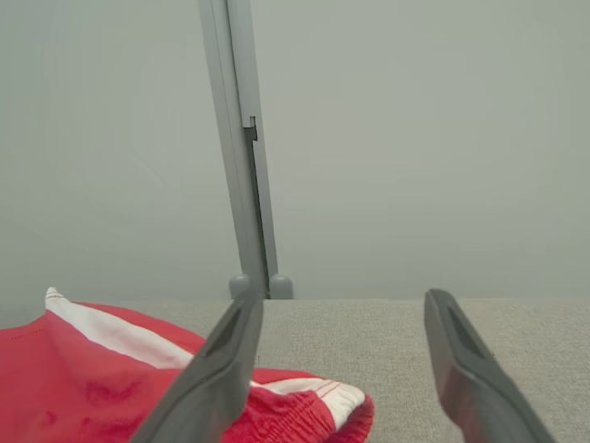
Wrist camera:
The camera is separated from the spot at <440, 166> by 60.2 centimeters.
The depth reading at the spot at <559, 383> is 23.3 centimeters.
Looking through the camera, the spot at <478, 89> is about 56.0 centimeters away.
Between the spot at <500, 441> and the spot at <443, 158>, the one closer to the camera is the spot at <500, 441>.
